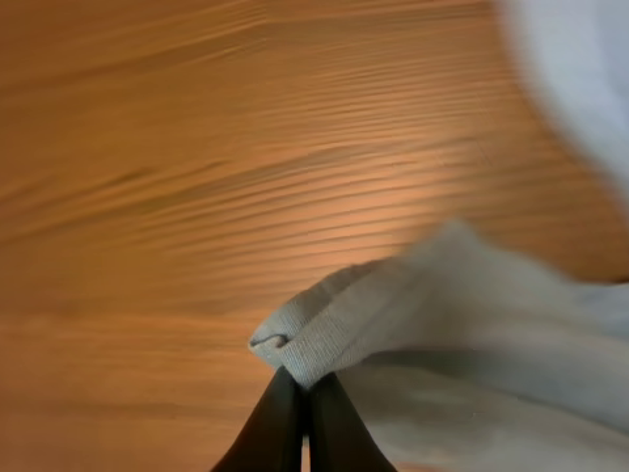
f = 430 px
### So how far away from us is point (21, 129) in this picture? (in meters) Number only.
0.370

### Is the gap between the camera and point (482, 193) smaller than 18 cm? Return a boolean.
false

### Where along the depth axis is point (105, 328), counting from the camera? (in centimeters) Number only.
35.6

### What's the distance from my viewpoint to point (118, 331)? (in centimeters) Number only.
35.3

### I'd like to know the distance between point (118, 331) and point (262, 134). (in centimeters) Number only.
20.3

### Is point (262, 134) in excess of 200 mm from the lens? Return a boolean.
true

